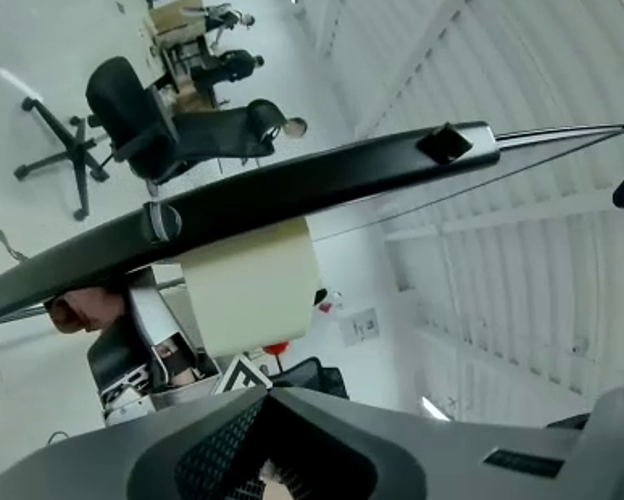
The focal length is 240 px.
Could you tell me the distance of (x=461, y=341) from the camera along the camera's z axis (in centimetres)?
283.5

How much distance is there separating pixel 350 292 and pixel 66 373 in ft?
11.561

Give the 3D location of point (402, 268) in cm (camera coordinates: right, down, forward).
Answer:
(147.7, 29.2, 392.9)

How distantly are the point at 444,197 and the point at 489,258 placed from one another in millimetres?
808

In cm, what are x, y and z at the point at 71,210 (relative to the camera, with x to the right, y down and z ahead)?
(-117.4, -21.7, 85.7)

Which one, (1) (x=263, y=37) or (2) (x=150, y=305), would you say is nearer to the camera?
(2) (x=150, y=305)

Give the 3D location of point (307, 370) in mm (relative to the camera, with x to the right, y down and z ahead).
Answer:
(-22, 1030, 1956)

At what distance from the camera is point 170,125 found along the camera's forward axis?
0.710 meters

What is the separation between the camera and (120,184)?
54.74 inches

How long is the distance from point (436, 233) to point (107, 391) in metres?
3.008

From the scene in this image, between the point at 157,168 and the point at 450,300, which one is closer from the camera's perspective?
the point at 157,168

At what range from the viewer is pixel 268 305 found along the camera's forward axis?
18.5cm

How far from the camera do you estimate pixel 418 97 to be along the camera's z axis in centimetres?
238.3

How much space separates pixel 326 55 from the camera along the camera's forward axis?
3.807 m

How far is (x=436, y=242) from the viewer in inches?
118.11

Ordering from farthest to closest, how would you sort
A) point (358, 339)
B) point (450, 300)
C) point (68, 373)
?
point (358, 339)
point (450, 300)
point (68, 373)

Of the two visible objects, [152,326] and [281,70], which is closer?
[152,326]

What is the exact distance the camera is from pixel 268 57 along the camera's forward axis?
12.045ft

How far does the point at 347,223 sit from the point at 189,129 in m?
2.970

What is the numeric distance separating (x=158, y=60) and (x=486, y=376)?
633.3 cm

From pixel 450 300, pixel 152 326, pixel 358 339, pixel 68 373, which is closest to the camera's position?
pixel 152 326

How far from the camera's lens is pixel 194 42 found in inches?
116.73

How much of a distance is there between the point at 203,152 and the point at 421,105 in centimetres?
248.7
